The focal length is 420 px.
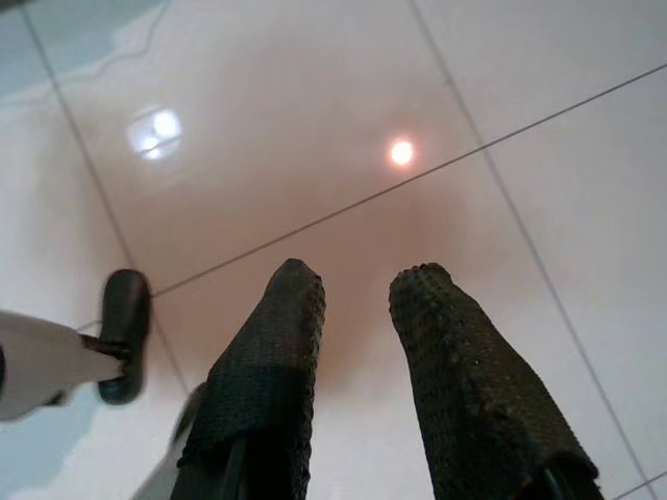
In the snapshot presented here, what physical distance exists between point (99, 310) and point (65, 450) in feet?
0.66

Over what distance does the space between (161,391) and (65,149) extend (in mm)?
393

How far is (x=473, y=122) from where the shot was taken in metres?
0.68

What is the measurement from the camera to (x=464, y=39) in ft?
2.27

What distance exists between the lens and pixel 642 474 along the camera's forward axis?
662 millimetres

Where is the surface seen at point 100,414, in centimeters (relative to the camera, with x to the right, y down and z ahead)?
(-33.6, 24.3, 60.6)

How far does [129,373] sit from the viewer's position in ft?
1.92

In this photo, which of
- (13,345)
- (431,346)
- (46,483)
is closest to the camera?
(431,346)

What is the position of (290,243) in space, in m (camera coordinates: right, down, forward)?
(-0.066, -0.005, 0.644)

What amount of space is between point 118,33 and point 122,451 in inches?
24.84

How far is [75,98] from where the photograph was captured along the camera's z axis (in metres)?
0.64

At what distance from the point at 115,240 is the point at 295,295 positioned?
63.0 cm

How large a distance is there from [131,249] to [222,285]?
5.83 inches

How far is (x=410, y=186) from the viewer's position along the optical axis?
0.66m

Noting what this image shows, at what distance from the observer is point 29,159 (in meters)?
0.63

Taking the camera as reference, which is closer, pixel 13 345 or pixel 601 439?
pixel 13 345

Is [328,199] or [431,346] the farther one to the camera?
[328,199]

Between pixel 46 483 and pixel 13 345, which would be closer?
pixel 13 345

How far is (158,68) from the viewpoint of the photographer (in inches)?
25.67

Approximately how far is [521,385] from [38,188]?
744mm

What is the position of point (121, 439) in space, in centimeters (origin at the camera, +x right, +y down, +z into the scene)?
(-30.6, 27.9, 60.5)

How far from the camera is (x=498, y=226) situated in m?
0.67

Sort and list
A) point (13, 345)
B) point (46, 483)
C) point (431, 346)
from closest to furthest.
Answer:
point (431, 346), point (13, 345), point (46, 483)
